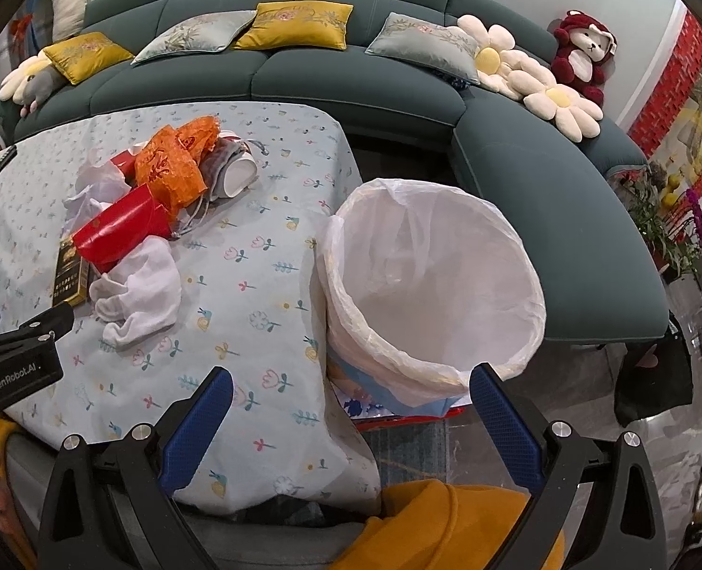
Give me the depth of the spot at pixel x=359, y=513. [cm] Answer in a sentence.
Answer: The image puts the spot at pixel x=359, y=513 at a depth of 25.8 cm.
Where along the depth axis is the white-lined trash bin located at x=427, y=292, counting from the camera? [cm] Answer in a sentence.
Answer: From where the picture was taken, the white-lined trash bin located at x=427, y=292 is about 46.2 cm away.
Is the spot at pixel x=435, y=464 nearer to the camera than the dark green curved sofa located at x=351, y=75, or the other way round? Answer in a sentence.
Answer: From the camera's viewpoint, the closer of the dark green curved sofa located at x=351, y=75 and the spot at pixel x=435, y=464 is the spot at pixel x=435, y=464.
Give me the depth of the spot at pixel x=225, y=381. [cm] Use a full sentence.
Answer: The distance from the camera to the spot at pixel x=225, y=381 comes out to 10.3 cm.
